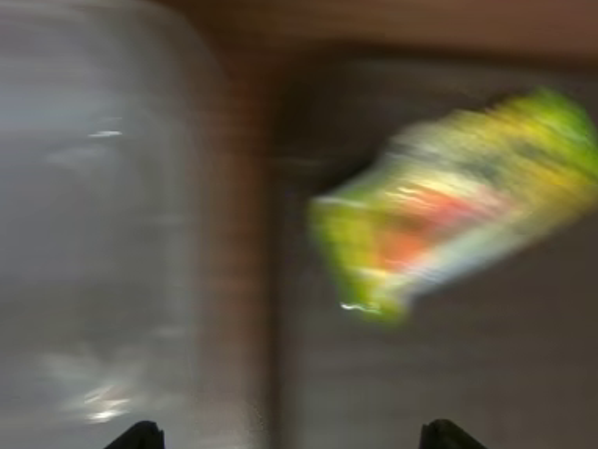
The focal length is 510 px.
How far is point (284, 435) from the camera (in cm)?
22.4
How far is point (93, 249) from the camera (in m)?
0.20
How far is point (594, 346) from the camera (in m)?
0.26
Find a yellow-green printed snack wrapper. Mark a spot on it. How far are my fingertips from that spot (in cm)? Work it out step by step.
Where the fingertips would meet: at (283, 447), depth ≈ 9.5 cm
Yellow-green printed snack wrapper: at (484, 177), depth ≈ 23.3 cm
Forward = object depth - fingertip depth = 23.3 - 9.5 = 13.8 cm
Right of the fingertips ≈ 9.1 cm
Down from the fingertips ≈ -7.5 cm
Straight-line distance = √(forward² + right² + down²) = √(13.8² + 9.1² + (-7.5)²) = 18.2 cm
